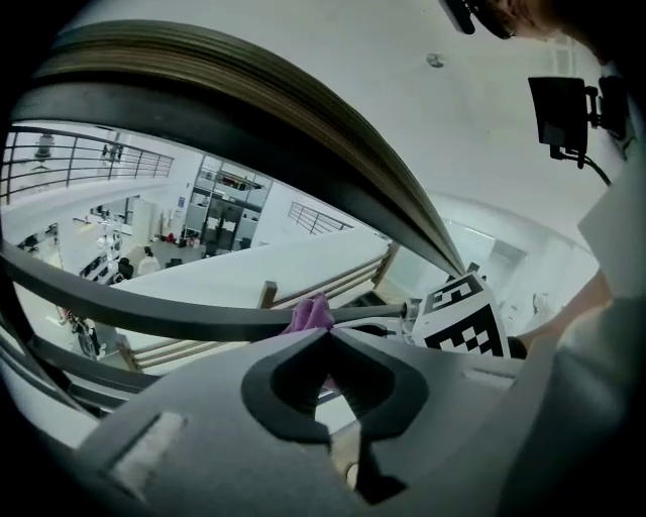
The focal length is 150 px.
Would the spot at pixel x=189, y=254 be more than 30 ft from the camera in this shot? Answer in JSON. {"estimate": false}
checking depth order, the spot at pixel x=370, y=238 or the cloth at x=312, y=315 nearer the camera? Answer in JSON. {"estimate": "cloth at x=312, y=315"}
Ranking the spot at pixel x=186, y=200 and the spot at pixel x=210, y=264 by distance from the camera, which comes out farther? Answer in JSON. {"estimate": "spot at pixel x=186, y=200"}
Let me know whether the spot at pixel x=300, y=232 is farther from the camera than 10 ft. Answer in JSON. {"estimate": true}
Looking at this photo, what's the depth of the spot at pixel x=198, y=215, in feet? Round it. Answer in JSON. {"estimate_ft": 19}
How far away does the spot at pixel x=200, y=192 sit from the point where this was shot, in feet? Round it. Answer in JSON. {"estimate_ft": 18}
